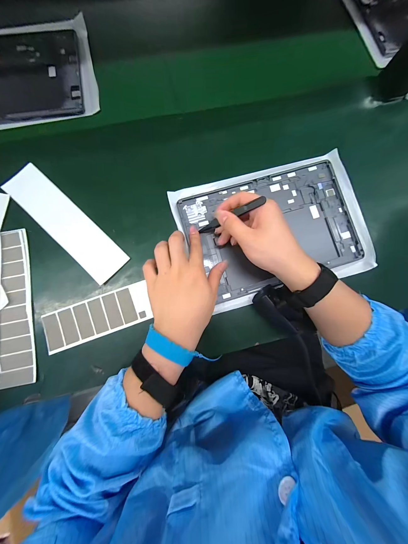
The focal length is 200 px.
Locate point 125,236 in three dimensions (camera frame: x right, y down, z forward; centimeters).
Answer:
(-12.1, -5.4, 31.2)

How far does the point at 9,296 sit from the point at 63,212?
151 millimetres

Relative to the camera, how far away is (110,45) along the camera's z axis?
36.5 centimetres

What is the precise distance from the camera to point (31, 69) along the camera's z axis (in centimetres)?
34.0

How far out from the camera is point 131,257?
308 mm

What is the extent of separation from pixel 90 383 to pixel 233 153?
414 mm

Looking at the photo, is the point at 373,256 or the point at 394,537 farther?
the point at 373,256

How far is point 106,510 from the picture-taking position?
0.204 m

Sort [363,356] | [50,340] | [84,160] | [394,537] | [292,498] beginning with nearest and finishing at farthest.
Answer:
1. [394,537]
2. [292,498]
3. [363,356]
4. [50,340]
5. [84,160]

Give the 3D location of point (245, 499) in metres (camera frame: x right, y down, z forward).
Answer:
(0.036, 0.195, 0.174)

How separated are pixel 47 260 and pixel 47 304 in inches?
2.51

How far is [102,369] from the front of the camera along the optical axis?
0.289 meters

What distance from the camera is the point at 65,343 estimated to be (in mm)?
291

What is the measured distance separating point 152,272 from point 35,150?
0.277m

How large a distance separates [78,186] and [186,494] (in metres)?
0.390

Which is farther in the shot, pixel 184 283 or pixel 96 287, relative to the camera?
pixel 96 287

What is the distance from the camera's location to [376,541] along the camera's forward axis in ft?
0.457

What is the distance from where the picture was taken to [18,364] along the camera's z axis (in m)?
0.297

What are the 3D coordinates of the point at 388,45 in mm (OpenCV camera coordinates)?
(346, -425, 381)

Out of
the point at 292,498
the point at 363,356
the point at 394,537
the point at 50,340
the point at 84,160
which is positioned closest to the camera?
the point at 394,537

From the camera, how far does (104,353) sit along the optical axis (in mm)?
292

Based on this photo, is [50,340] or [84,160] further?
[84,160]

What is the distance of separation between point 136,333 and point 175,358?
95 mm
